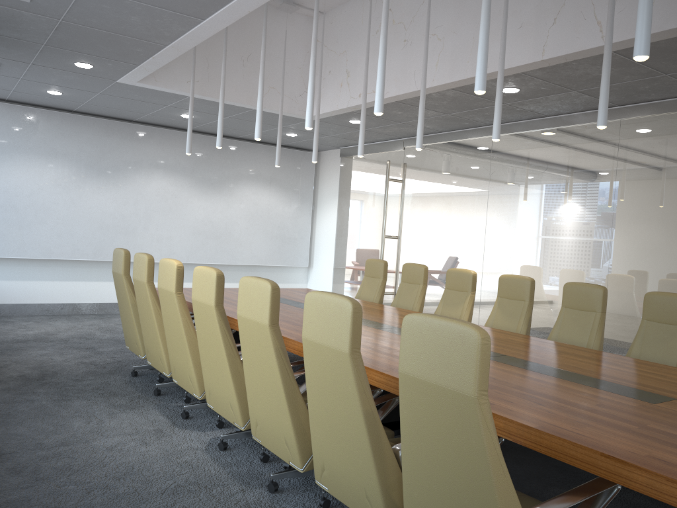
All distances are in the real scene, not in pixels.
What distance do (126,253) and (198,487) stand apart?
9.85 feet

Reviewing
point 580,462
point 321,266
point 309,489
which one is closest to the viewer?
point 580,462

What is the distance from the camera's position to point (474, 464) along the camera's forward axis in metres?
2.19

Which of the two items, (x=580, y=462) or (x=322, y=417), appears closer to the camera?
(x=580, y=462)

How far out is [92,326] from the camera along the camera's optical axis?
365 inches

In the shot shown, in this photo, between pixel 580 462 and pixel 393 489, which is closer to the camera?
pixel 580 462

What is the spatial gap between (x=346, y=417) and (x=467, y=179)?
6.90m

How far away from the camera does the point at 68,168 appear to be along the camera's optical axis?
9919 millimetres

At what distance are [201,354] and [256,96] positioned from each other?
16.6 feet

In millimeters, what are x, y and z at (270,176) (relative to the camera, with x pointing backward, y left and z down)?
(-12097, 1398, -1589)

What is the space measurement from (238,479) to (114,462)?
922 mm

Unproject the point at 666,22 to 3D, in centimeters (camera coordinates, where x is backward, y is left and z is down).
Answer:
(-463, -259, -183)

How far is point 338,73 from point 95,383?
5218 millimetres

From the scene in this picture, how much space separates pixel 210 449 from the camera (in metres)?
4.48

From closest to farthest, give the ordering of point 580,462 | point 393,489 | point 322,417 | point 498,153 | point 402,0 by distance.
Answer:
1. point 580,462
2. point 393,489
3. point 322,417
4. point 402,0
5. point 498,153

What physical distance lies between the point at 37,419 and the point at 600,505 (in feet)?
14.3

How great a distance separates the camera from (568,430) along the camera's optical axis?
2619 millimetres

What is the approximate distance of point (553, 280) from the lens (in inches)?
310

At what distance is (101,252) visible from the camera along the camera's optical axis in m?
10.3

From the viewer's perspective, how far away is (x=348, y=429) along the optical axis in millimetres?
2913

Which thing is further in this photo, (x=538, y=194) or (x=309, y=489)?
(x=538, y=194)

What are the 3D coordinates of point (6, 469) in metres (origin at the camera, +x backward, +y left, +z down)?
(-3.88, 2.20, 1.43)

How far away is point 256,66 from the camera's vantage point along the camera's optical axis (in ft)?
27.9
